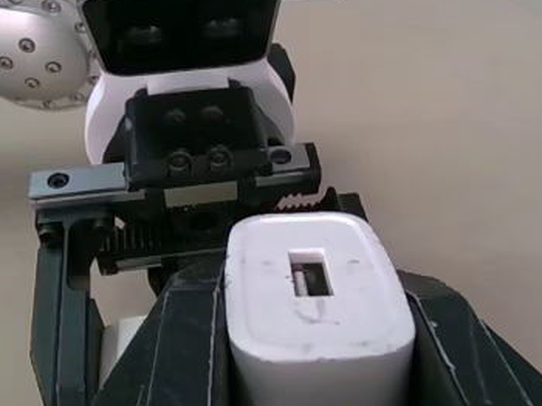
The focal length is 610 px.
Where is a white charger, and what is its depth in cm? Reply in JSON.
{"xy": [319, 323], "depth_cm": 7.1}
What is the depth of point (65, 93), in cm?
24.2
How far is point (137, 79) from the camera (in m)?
0.17
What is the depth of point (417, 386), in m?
0.07
